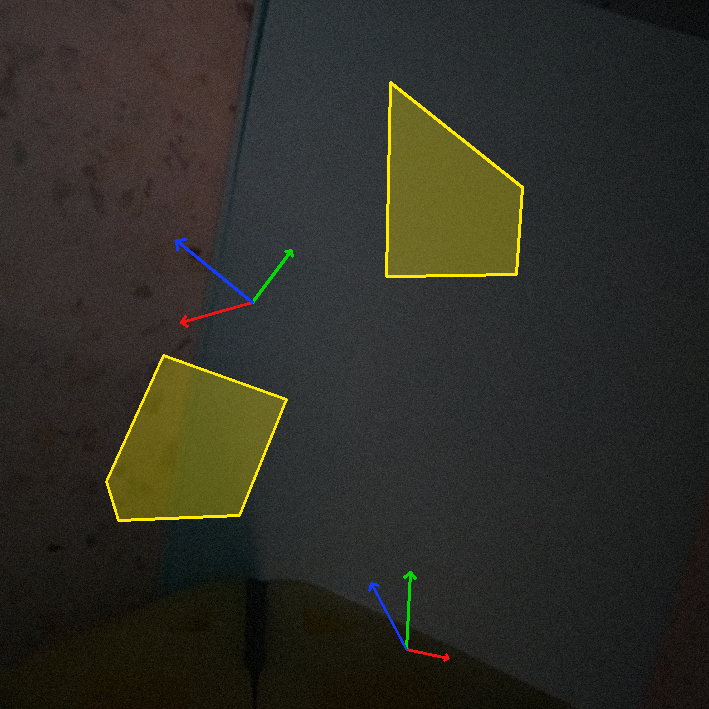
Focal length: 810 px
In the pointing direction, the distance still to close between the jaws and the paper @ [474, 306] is 26 millimetres.
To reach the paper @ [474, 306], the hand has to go right.
